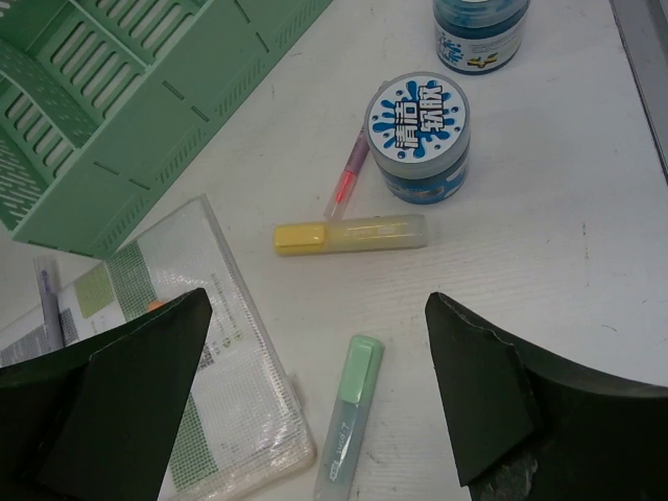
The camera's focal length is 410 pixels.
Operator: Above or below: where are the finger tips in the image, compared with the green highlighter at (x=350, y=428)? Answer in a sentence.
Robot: The finger tips appear above the green highlighter at (x=350, y=428) in the image.
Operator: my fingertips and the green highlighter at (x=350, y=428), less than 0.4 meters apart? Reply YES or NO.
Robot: YES
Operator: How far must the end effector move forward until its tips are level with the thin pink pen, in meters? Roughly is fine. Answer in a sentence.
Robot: Counting only the direction the gripper points, the thin pink pen is ahead of the jaw tips by 0.17 meters.
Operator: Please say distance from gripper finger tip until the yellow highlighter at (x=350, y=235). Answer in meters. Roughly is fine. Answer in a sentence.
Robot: From the fingertips, the distance to the yellow highlighter at (x=350, y=235) comes to 0.16 meters.
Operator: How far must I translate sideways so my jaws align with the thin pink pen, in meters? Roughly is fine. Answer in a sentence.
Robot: In the left-right direction, the thin pink pen is displaced from the claw by 0.02 meters right.
